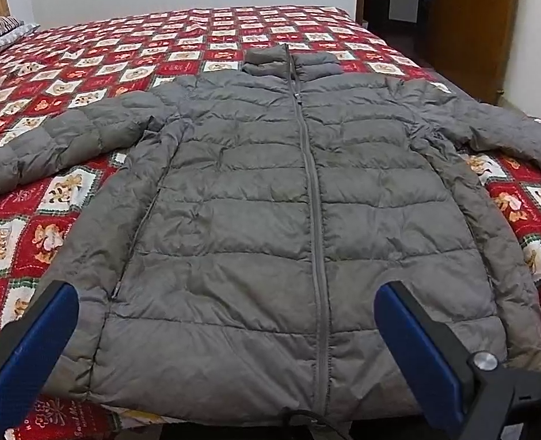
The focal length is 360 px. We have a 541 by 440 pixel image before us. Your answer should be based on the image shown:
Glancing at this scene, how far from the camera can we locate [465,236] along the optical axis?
27.2cm

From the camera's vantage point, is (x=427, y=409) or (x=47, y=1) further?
(x=47, y=1)

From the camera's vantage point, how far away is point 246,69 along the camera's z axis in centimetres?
60.1

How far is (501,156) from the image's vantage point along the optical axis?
365 mm

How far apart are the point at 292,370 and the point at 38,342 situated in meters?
0.170

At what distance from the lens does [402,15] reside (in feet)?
11.918

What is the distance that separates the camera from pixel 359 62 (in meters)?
0.736

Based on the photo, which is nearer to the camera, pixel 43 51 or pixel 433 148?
pixel 433 148

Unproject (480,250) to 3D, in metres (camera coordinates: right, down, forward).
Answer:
(0.182, 0.031, 0.267)

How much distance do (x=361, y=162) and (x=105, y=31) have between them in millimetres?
1188

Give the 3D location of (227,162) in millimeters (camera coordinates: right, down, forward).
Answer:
(-42, -56, 341)

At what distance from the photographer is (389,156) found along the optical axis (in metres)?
0.344

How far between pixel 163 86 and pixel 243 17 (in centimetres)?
78.4

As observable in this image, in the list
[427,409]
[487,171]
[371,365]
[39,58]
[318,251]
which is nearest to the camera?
[427,409]

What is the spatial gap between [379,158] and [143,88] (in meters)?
0.487

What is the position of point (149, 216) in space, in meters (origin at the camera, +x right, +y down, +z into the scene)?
(-0.101, -0.002, 0.284)

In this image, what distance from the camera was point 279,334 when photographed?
22.6 centimetres

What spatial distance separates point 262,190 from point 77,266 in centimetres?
16.4

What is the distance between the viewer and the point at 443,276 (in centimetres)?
25.2

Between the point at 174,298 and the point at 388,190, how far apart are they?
8.05 inches

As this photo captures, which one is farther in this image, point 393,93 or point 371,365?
point 393,93

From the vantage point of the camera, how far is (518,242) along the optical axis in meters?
0.266

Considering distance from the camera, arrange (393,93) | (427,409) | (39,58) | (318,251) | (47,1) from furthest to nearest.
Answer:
(47,1) → (39,58) → (393,93) → (318,251) → (427,409)
